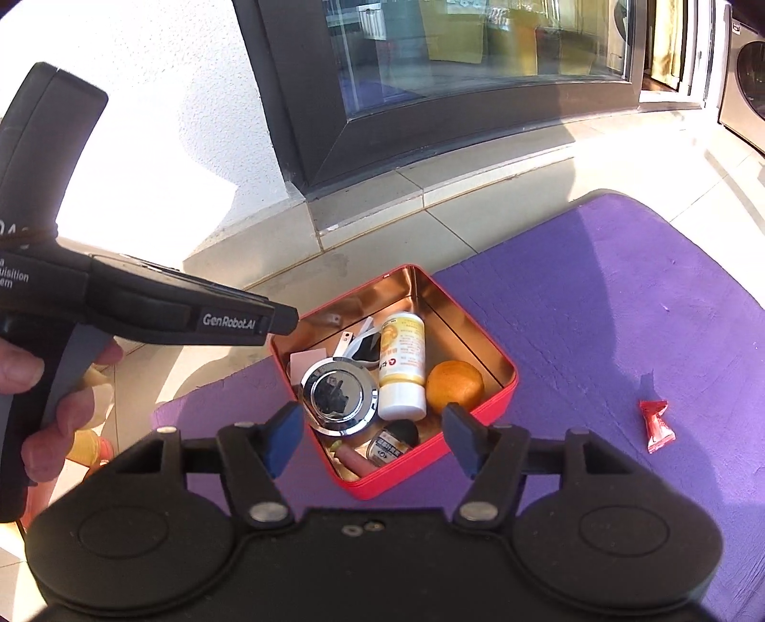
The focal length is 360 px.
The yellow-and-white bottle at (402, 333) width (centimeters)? about 4.3 cm
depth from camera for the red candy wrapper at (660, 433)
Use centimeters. about 26.9 cm
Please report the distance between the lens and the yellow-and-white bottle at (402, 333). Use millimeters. about 351 mm
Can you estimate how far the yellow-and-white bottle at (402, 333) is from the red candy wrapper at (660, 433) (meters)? about 0.299 m
